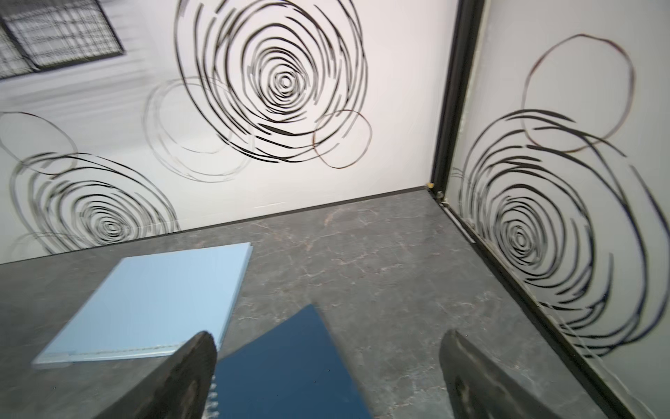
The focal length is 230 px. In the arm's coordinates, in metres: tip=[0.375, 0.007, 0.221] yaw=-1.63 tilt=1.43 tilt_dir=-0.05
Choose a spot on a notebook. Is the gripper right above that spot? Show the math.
Notebook: at (164, 295)
Going straight down, the gripper lands: below the image
Error right in the image: about -0.296 m
Error up in the image: about 0.191 m
Image right, in the arm's axes = (cos(yaw), sin(yaw)) = (cos(-1.63), sin(-1.63)) = (-0.059, -0.998)
Image up, in the arm's axes = (-sin(yaw), cos(yaw)) = (0.998, -0.059)
Move = error right * image right + error up * image up = -0.296 * (-0.059, -0.998) + 0.191 * (0.998, -0.059) = (0.208, 0.284) m
Goal = tip + move = (0.375, 0.007) + (0.208, 0.284) = (0.583, 0.291) m
Distance to move = sqrt(0.208^2 + 0.284^2) = 0.352 m
Lined up (within 0.02 m)? 0.352 >= 0.02, so no
